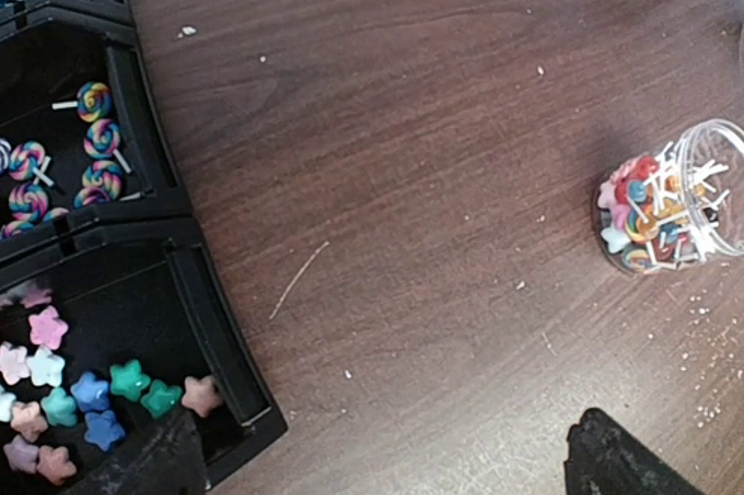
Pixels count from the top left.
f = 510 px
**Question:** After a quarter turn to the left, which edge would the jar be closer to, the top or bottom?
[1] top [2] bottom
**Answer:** [1]

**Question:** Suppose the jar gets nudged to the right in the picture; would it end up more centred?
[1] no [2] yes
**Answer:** [1]

